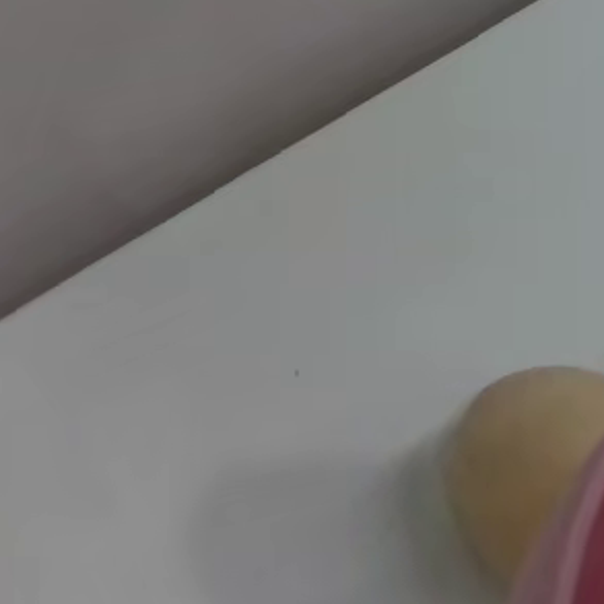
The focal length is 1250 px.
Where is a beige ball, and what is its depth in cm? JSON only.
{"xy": [524, 460], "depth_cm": 31.3}
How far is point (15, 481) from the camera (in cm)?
38.4
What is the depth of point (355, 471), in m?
0.366
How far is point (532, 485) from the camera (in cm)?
31.0
